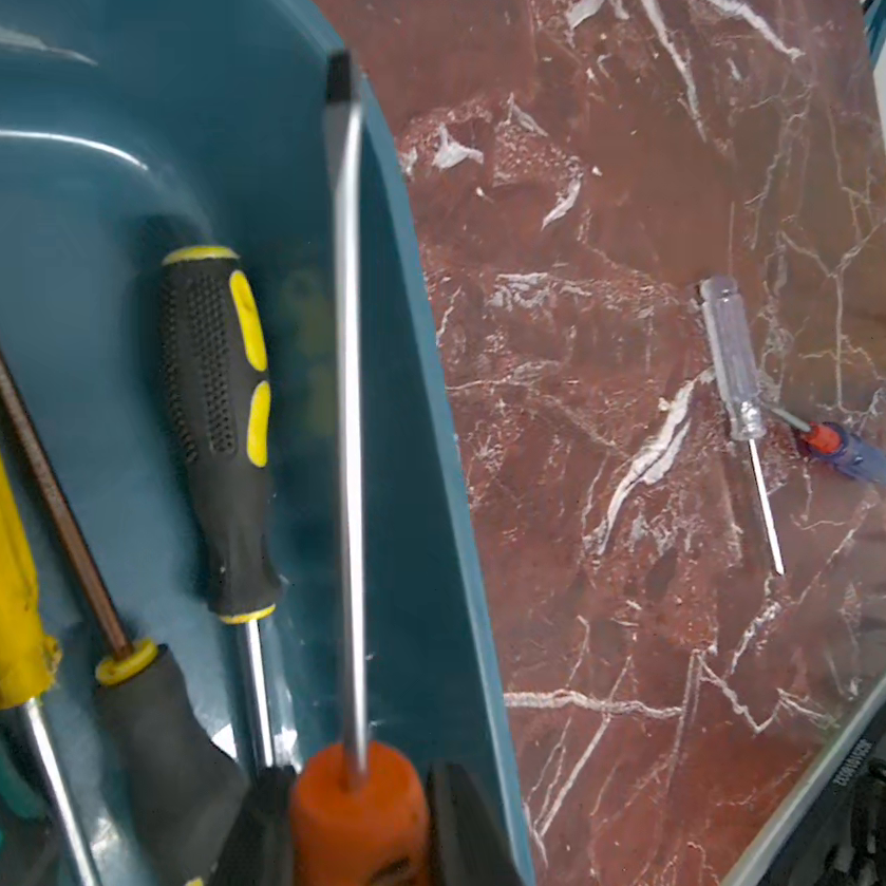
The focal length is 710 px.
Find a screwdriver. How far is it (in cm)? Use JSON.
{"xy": [736, 374], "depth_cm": 33.9}
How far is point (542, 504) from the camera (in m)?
0.263
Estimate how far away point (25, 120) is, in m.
0.156
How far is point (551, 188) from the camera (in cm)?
28.3
